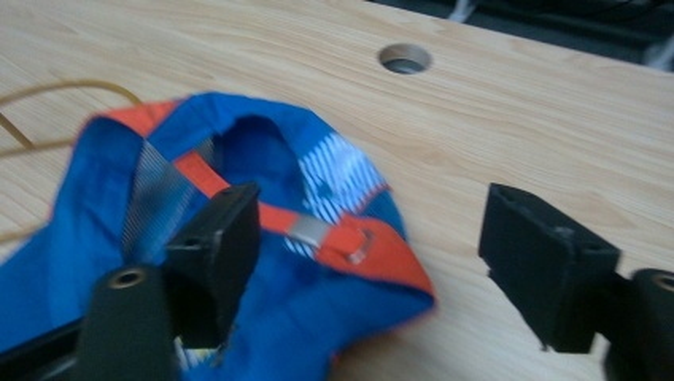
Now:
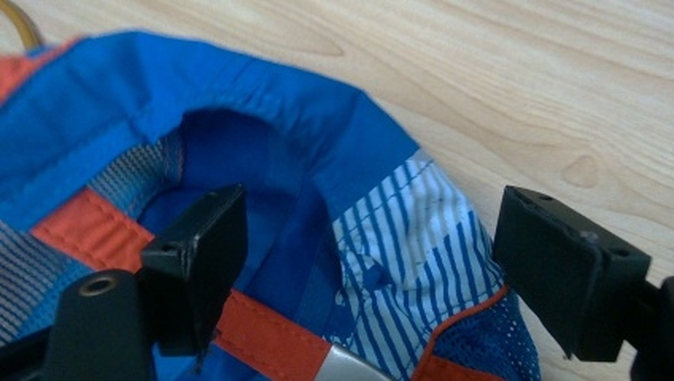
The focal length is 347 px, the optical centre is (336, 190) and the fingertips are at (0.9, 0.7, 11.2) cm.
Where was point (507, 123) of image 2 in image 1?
[396, 138]
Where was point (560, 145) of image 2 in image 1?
[422, 147]
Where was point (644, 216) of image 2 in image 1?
[466, 177]
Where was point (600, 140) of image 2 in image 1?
[443, 144]
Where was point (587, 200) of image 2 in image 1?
[436, 171]
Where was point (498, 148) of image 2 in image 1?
[390, 149]
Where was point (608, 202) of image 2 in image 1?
[447, 171]
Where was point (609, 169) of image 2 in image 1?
[448, 157]
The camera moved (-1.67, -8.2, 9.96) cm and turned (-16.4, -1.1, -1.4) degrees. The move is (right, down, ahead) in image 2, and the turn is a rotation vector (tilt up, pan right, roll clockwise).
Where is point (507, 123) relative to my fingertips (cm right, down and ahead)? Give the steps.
Match in image 1: (396, 138)
Lens distortion: small
Without the rotation = (396, 138) rotated by (16.4, 1.1, 1.4) degrees = (411, 30)
Disparity in x = 411 - 507 = -96 px
Pixels from centre = 411 - 336 = 75 px
Depth = (focal length · move right - pixels from centre · move ahead) / disparity = (347 · (-1.67) - 75 · 9.96) / (-96) = (-579.49 - 747) / (-96) = -1326.49 / (-96) = 13.8 cm
Right of the camera = (x - centre x) · depth / focal length = (507 - 336) · 13.8 / 347 = 6.8 cm
Down from the camera = (y - centre y) · depth / focal length = (123 - 190) · 13.8 / 347 = -2.7 cm
From the fingertips = (right, down, depth) - fingertips = (6.8, -2.7, 13.8) - (0.9, 0.7, 11.2) = (5.9, -3.4, 2.6) cm
Between the fingers? no
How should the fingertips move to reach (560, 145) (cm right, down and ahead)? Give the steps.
Match in image 1: (422, 147)
Lens distortion: small
Without the rotation = (422, 147) rotated by (16.4, 1.1, 1.4) degrees = (439, 41)
Disparity in x = 439 - 560 = -121 px
Pixels from centre = 439 - 336 = 103 px
Depth = (focal length · move right - pixels from centre · move ahead) / disparity = (347 · (-1.67) - 103 · 9.96) / (-121) = (-579.49 - 1025.88) / (-121) = -1605.37 / (-121) = 13.3 cm
Right of the camera = (x - centre x) · depth / focal length = (560 - 336) · 13.3 / 347 = 8.6 cm
Down from the camera = (y - centre y) · depth / focal length = (145 - 190) · 13.3 / 347 = -1.7 cm
From the fingertips = (right, down, depth) - fingertips = (8.6, -1.7, 13.3) - (0.9, 0.7, 11.2) = (7.7, -2.4, 2.1) cm
Between the fingers? no
